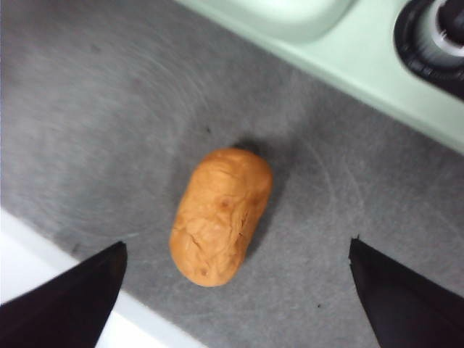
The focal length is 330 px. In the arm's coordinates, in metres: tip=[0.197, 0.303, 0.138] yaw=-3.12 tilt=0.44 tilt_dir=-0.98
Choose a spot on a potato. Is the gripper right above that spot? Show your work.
Potato: pixel (225, 199)
Where the gripper would land: (277, 214)
Offset right in the image ≈ -0.026 m
Offset up in the image ≈ 0.014 m
Image right, in the arm's axes = (cos(yaw), sin(yaw)) = (cos(-3.12), sin(-3.12)) = (-1.000, -0.022)
Image up, in the arm's axes = (-sin(yaw), cos(yaw)) = (0.022, -1.000)
Move = offset right × image right + offset up × image up = -0.026 × (-1.000, -0.022) + 0.014 × (0.022, -1.000) = (0.026, -0.013) m
New position = tip + move = (0.197, 0.303) + (0.026, -0.013) = (0.223, 0.290) m
Length of the move = √(0.026² + (-0.013)²) = 0.029 m
Lined up (within 0.02 m)? 0.029 ≥ 0.02, so no
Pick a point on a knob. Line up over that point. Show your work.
Knob: pixel (440, 25)
Where the gripper would land: (277, 214)
Offset right in the image ≈ 0.078 m
Offset up in the image ≈ 0.095 m
Image right, in the arm's axes = (cos(yaw), sin(yaw)) = (cos(-3.12), sin(-3.12)) = (-1.000, -0.022)
Image up, in the arm's axes = (-sin(yaw), cos(yaw)) = (0.022, -1.000)
Move = offset right × image right + offset up × image up = 0.078 × (-1.000, -0.022) + 0.095 × (0.022, -1.000) = (-0.076, -0.097) m
New position = tip + move = (0.197, 0.303) + (-0.076, -0.097) = (0.121, 0.206) m
Length of the move = √((-0.076)² + (-0.097)²) = 0.123 m
Already lined up (within 0.02 m)? 0.123 ≥ 0.02, so no
